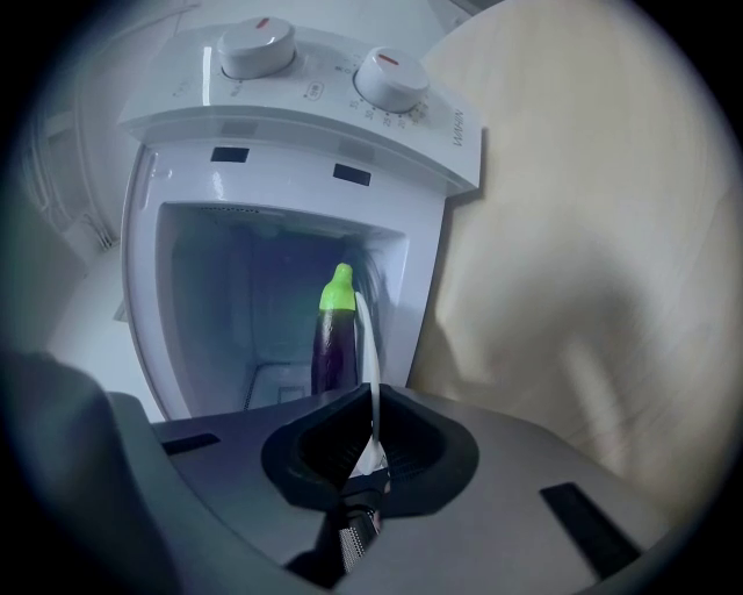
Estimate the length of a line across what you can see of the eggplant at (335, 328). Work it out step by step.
Actual size ≈ 3.0 cm
Edges: (316, 328), (353, 328)
Apparent size = 353 − 316 = 37 px
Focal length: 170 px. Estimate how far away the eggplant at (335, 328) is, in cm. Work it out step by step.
Distance = focal length × actual size / apparent size = 170 × 3.0 / 37 = 13.8 cm
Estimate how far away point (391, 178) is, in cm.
11.2
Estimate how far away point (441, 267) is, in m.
0.162
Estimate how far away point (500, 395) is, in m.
0.098
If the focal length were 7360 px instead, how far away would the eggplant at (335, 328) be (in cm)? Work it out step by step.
Distance = focal length × actual size / apparent size = 7360 × 3.0 / 37 = 596.8 cm
